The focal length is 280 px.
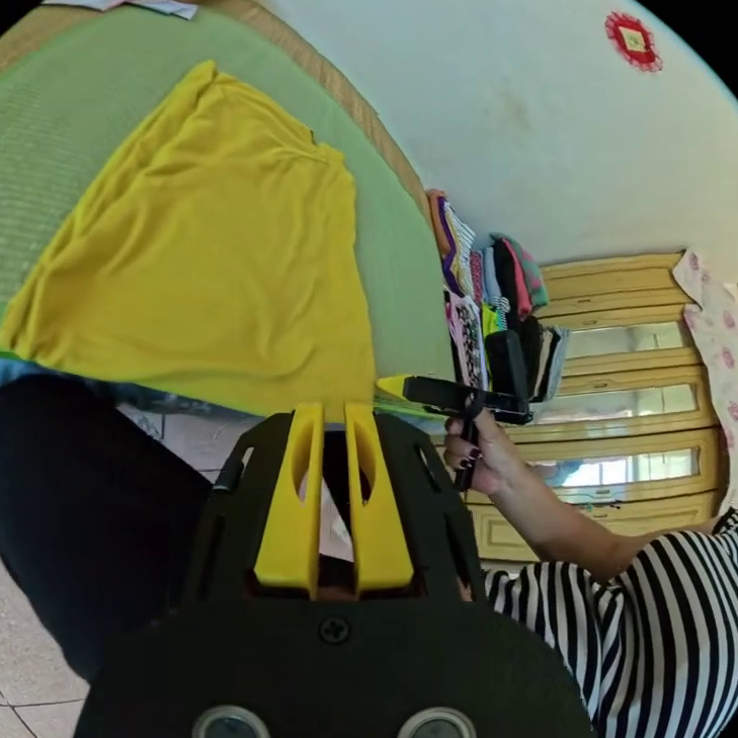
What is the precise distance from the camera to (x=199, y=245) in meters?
0.209

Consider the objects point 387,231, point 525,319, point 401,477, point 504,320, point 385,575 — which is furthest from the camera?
point 525,319

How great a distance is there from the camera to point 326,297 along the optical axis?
14.59 inches

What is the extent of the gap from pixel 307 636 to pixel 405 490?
0.164 feet

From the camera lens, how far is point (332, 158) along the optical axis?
17.40 inches

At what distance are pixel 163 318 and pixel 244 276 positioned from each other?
9.5 centimetres

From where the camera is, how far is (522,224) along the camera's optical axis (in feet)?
4.820

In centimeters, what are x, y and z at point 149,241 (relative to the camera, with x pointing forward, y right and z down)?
(16.8, -16.2, -10.6)

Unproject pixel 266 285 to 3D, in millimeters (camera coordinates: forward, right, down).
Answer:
(274, -101, -87)

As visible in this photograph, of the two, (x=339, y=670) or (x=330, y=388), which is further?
(x=330, y=388)

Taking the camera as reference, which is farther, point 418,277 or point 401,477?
point 418,277

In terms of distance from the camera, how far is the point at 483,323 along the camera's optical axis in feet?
3.383

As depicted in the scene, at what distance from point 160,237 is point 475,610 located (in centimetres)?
27.7

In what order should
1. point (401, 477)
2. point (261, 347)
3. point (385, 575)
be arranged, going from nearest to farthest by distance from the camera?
point (385, 575) < point (401, 477) < point (261, 347)

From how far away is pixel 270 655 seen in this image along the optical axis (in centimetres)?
3.2

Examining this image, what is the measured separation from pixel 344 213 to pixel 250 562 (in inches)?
20.38

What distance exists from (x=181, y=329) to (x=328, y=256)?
25.8cm

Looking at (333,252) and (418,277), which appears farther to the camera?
(418,277)

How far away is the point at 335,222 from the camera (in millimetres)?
431

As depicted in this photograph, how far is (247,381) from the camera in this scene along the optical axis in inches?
9.28

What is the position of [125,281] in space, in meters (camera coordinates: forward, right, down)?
(0.149, -0.165, -0.069)

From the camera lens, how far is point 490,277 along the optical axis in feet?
4.997

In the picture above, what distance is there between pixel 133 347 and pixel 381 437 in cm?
17.5
